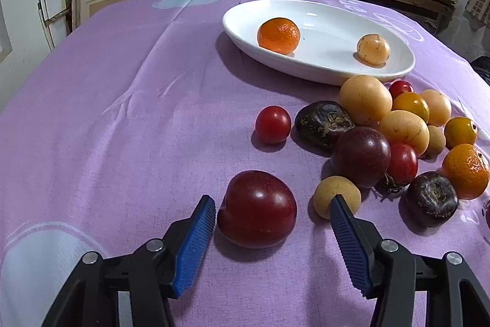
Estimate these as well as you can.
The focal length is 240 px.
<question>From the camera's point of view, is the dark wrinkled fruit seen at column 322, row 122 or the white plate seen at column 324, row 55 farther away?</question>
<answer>the white plate</answer>
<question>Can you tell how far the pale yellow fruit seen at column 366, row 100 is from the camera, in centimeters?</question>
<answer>17.3 centimeters</answer>
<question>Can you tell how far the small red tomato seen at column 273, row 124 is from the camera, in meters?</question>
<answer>0.160 meters</answer>
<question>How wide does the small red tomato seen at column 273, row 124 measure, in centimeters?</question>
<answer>2.5 centimeters</answer>
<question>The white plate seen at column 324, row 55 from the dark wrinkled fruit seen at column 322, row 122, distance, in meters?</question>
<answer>0.144 meters</answer>
